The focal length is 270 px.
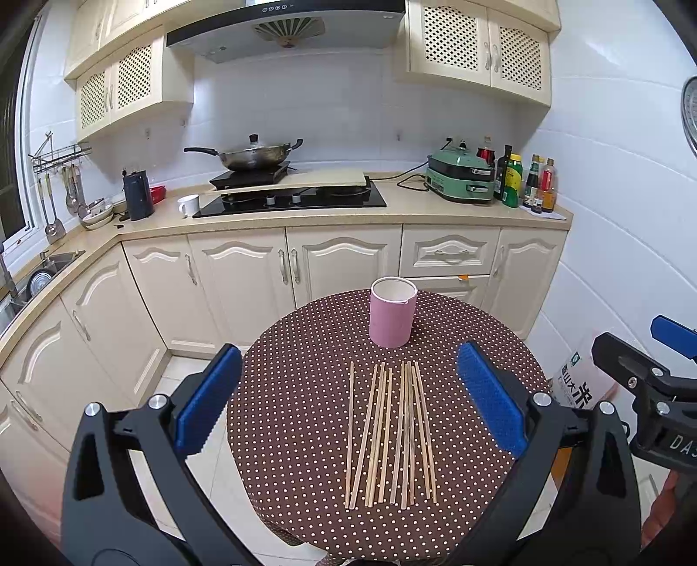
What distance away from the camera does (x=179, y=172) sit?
51.34 inches

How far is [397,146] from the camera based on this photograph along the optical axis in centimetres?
134.5

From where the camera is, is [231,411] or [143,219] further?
[143,219]

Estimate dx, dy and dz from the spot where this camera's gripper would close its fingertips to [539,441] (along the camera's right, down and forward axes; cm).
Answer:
(5.1, 1.2, -8.3)

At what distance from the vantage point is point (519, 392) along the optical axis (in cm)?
7.2

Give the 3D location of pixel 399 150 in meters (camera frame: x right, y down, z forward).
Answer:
(0.266, -0.649, 1.356)

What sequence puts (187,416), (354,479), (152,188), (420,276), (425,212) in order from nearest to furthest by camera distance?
1. (187,416)
2. (354,479)
3. (425,212)
4. (420,276)
5. (152,188)

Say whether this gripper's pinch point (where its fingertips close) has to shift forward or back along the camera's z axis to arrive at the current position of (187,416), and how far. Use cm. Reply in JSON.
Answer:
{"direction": "back", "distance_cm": 6.8}

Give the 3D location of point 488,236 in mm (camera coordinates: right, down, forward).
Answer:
(575, -137, 1007)

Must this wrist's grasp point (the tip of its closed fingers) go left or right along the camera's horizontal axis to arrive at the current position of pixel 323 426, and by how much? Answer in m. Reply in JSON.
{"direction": "left", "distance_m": 0.041}

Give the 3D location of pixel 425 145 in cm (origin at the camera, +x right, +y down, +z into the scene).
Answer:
(41.8, -68.7, 134.1)

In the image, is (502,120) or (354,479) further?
(502,120)

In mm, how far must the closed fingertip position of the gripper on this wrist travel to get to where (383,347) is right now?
388

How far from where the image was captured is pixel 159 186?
1273 mm

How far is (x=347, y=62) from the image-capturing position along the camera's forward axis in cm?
109.2

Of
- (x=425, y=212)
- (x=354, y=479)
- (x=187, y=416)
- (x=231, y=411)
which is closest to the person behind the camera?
(x=187, y=416)

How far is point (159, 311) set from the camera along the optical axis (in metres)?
1.100

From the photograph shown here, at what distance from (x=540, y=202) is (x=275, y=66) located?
148.8 centimetres

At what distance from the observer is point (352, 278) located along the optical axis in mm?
1067

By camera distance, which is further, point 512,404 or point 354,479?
point 354,479

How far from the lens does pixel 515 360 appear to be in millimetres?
437

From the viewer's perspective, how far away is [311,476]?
275 mm

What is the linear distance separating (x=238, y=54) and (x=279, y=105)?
0.384m

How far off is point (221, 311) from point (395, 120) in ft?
4.274

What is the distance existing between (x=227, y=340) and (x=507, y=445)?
4.488 feet

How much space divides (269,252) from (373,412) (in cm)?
75.9

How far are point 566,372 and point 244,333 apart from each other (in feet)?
4.703
